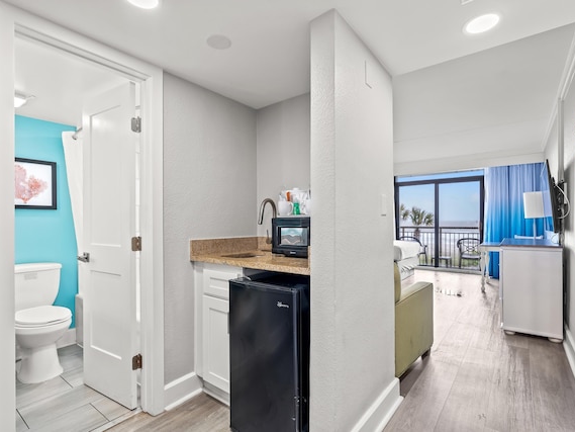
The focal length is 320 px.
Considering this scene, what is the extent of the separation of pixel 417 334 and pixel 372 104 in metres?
1.80

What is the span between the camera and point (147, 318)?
205 cm

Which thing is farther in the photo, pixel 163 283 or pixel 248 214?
pixel 248 214

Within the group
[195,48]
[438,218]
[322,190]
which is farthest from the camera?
[438,218]

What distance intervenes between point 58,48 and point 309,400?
2.21 m

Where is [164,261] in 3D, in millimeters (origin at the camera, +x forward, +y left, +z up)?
(2112, 806, -298)

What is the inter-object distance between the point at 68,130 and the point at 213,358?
273 centimetres

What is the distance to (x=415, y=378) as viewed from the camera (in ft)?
7.77

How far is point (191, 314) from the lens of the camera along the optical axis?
7.51 feet

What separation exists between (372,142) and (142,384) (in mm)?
2082

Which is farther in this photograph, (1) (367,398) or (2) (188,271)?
(2) (188,271)

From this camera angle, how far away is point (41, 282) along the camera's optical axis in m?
2.92

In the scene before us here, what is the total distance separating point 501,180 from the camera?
623cm

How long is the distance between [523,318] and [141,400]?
3503 mm

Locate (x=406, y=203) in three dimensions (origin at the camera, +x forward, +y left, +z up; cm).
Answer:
(789, -300, 30)

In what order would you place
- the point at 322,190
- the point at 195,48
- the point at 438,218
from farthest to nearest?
the point at 438,218 → the point at 195,48 → the point at 322,190

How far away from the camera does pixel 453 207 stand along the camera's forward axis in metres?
7.22

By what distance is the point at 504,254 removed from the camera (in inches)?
131

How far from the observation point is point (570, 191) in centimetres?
275

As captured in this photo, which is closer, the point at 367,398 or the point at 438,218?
the point at 367,398

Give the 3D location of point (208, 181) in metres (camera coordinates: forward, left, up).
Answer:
(2.43, 0.59, 0.26)

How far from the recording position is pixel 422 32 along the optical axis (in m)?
1.63

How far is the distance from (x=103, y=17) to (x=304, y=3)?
0.99 metres
